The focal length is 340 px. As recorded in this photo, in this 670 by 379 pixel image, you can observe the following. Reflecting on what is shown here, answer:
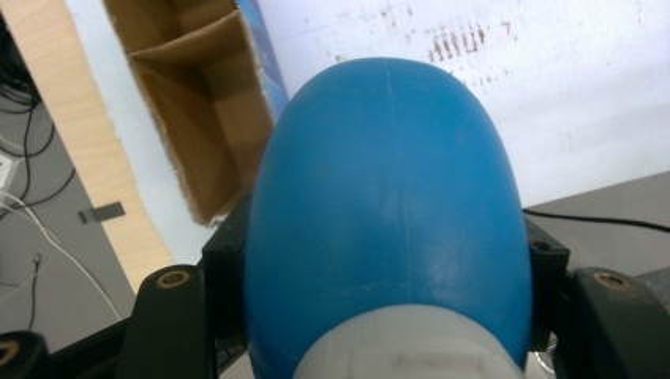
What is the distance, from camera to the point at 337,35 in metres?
0.427

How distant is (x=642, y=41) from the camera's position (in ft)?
1.433

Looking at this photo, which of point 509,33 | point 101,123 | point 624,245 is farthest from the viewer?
point 624,245

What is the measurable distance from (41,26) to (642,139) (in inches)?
31.74

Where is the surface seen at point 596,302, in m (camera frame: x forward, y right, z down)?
(0.062, 0.048, 0.021)

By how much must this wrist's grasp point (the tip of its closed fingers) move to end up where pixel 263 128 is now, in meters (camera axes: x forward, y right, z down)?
(0.336, -0.104, -0.088)

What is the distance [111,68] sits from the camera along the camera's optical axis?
44.0 centimetres

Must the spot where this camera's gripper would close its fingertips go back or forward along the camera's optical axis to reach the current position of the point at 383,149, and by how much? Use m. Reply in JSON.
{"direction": "back", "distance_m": 0.043}

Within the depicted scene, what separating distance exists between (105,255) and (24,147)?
441mm

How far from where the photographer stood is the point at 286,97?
0.422 meters

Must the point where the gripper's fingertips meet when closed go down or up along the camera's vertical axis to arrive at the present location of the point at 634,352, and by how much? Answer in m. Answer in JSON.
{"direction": "down", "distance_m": 0.017}

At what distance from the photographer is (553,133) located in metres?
0.462

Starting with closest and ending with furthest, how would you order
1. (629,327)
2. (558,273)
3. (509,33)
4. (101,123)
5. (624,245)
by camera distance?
(629,327)
(558,273)
(509,33)
(101,123)
(624,245)

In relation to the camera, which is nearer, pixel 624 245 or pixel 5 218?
pixel 624 245

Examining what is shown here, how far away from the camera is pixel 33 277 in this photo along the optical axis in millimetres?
1251

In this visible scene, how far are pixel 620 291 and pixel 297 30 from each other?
1.418 feet

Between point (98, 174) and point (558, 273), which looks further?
point (98, 174)

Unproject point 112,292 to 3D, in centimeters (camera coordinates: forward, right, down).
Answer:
(127.0, -82.9, 38.4)

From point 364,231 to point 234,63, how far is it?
0.426m

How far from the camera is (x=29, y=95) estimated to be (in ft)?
3.589

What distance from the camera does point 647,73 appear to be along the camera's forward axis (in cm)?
44.7

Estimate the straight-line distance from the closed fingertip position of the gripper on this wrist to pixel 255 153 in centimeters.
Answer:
36.4

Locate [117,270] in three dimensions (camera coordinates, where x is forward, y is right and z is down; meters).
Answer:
(1.249, -0.797, 0.296)

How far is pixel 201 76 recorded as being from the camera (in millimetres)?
425

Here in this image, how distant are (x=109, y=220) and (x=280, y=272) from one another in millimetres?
542

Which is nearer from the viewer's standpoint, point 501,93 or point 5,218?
point 501,93

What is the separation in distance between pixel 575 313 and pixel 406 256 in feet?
0.118
